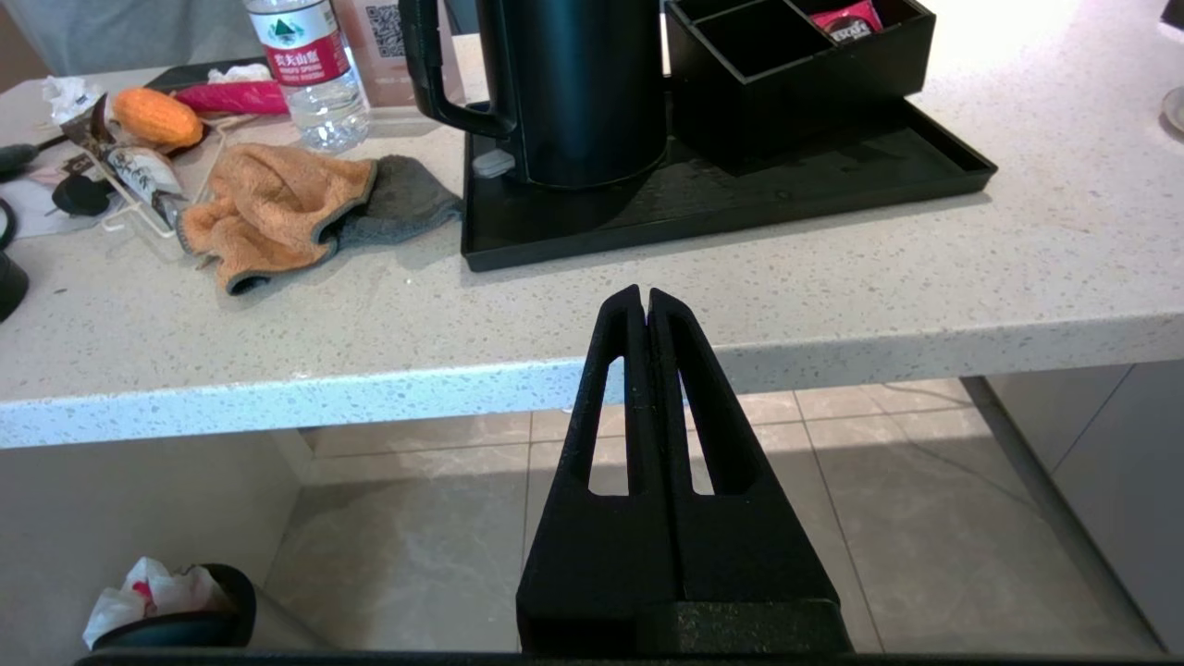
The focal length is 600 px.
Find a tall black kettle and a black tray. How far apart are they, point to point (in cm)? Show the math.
Tall black kettle: at (573, 118), depth ≈ 42.0 cm
Black tray: at (885, 163), depth ≈ 44.2 cm
Offset across the image ≈ 23.2 cm
Depth offset = 44.2 - 42.0 = 2.2 cm
Straight-line distance = sqrt(offset across the image^2 + depth offset^2) = sqrt(23.2^2 + 2.2^2) = 23.3 cm
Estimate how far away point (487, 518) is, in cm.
129.6
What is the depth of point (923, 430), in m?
1.32
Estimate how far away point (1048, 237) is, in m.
0.37
